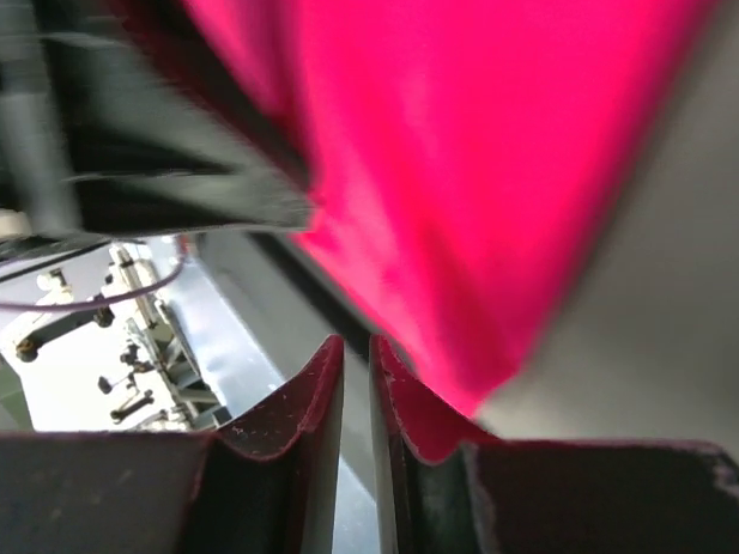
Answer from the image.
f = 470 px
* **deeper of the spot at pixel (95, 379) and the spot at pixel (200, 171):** the spot at pixel (95, 379)
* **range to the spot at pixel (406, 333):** 6.5 inches
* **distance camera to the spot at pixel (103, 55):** 4.7 inches
